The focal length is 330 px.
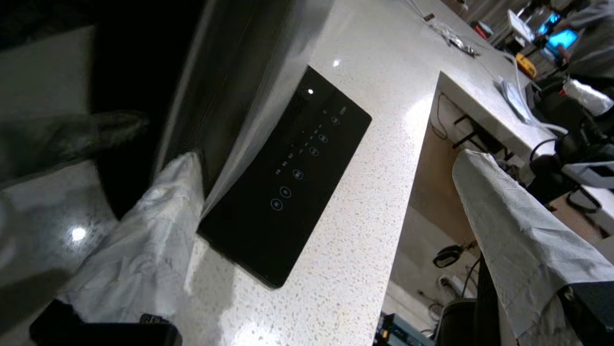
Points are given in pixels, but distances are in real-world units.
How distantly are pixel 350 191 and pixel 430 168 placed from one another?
1926 mm

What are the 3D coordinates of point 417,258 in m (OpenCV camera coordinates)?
(0.570, 0.441, 1.675)

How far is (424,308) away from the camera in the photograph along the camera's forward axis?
1499 millimetres

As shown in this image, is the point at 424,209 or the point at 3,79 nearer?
the point at 3,79

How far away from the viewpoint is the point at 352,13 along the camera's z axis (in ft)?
2.249

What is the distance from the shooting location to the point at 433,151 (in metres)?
2.284

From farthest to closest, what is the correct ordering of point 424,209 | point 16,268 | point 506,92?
1. point 424,209
2. point 506,92
3. point 16,268

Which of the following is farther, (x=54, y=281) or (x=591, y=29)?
(x=591, y=29)

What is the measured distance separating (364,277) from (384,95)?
0.335 m

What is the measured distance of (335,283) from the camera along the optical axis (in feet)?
0.959

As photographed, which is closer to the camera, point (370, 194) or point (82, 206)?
point (82, 206)

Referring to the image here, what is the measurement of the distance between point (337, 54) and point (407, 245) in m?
1.333

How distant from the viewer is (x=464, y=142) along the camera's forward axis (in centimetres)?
243.0

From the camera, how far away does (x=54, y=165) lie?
0.223m

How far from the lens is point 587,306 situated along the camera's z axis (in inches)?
2.61

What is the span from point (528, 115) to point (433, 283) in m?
1.040

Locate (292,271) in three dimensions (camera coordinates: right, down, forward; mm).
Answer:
(-12, 85, 278)

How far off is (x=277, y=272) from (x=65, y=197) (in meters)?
0.162

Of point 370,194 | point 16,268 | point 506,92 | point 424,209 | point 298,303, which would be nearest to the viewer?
point 16,268

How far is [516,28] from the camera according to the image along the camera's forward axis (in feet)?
8.008

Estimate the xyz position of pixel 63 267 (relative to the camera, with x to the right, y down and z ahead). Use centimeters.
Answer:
(-15.2, 5.9, 19.8)

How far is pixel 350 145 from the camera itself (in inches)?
16.27

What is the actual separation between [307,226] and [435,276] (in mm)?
1584
